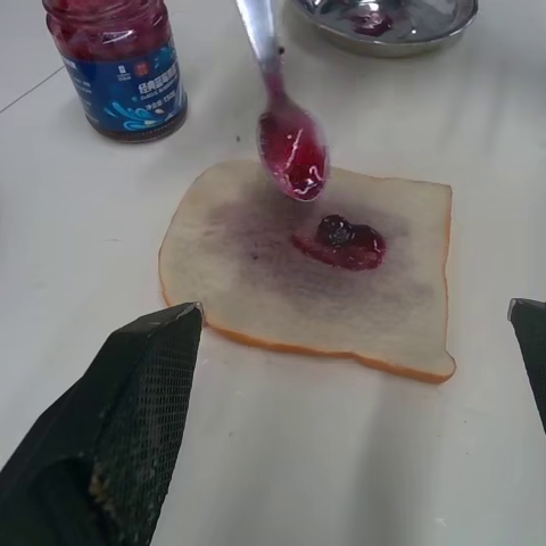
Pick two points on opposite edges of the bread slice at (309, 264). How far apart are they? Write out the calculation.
Real size ≈ 13.2 cm
Edges: (163, 243), (446, 284)
Size in pixels = √((446 − 163)² + (284 − 243)²) = 286 px
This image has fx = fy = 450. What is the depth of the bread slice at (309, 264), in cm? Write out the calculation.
Depth = focal length × real size ÷ size in pixels = 450 × 13.2 ÷ 286 = 20.8 cm
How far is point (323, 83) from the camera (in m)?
0.300
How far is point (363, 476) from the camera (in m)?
0.168
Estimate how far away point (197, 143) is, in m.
0.263
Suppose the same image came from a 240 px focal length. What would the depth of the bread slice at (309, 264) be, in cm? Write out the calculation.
Depth = focal length × real size ÷ size in pixels = 240 × 13.2 ÷ 286 = 11.1 cm
